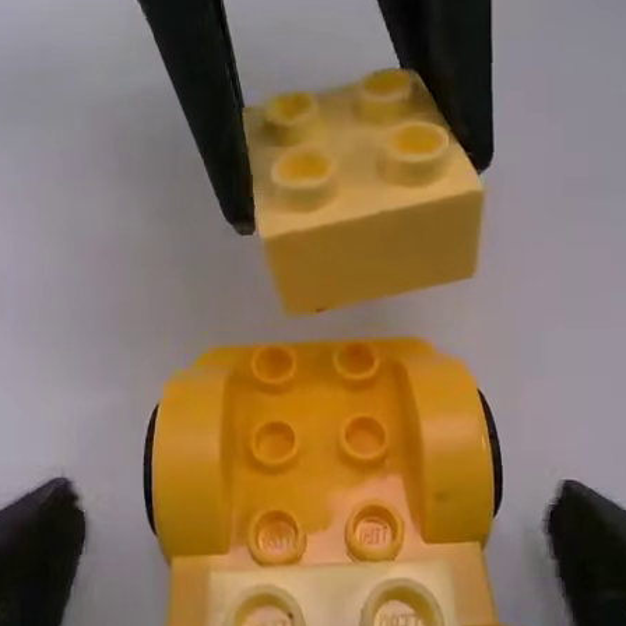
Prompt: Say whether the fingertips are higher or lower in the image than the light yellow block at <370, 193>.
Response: In the image, the fingertips appear lower than the light yellow block at <370, 193>.

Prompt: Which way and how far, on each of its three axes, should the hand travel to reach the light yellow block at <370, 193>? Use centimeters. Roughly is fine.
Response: From the current fingertip position, the light yellow block at <370, 193> is reached by moving 1 cm right, 5 cm up and 1 cm forward.

